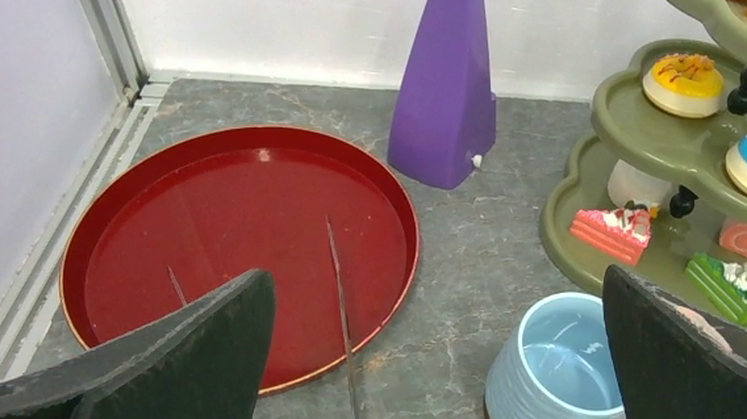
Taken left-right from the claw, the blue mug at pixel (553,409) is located 0.070 metres right.
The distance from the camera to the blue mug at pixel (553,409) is 0.353 metres.
